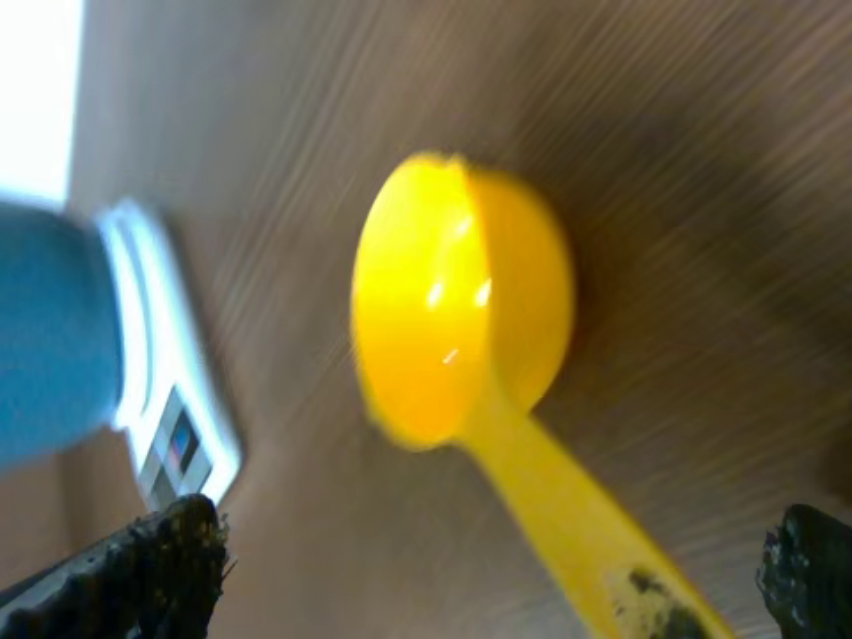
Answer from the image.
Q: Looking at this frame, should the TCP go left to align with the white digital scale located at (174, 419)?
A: yep
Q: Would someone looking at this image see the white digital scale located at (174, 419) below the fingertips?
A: nope
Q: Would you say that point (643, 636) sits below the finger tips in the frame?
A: yep
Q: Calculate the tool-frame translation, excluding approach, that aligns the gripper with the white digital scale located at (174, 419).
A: 19.0 cm to the left, then 11.9 cm down
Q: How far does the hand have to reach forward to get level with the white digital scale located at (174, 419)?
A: roughly 20.2 cm
